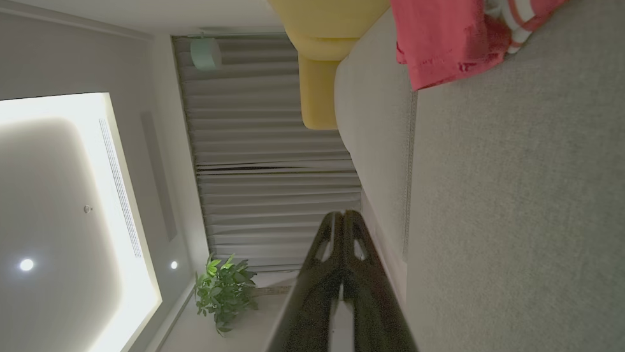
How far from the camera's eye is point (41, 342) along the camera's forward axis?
7.281ft

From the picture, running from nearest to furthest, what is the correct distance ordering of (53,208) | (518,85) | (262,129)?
(518,85) → (53,208) → (262,129)

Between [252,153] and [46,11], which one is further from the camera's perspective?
[252,153]

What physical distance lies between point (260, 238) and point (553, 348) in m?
4.167

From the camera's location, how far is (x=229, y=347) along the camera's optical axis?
10.052ft

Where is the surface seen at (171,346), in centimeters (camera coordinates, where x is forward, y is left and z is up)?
(317.8, 143.7, -173.3)

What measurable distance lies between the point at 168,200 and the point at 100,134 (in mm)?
1167

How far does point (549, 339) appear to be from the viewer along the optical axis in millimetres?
141

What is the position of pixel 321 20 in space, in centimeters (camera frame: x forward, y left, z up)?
(105.8, -3.1, 50.7)

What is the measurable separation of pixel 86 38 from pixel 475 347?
3373mm

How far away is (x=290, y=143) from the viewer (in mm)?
3797

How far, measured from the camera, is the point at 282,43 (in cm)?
350.0

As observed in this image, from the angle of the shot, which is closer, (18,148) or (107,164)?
(18,148)

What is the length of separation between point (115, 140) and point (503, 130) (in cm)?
341.1

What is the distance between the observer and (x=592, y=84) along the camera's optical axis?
0.122m

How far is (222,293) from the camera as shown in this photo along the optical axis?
3337 mm

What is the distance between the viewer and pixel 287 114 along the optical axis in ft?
12.144

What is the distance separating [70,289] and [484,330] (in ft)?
10.438

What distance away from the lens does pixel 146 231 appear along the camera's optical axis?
3.409 meters

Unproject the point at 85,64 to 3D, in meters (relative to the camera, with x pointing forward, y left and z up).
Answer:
(2.667, 1.810, 0.890)

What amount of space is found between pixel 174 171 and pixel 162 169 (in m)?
0.149

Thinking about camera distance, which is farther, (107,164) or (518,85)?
(107,164)

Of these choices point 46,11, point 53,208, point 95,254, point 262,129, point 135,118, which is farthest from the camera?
point 262,129
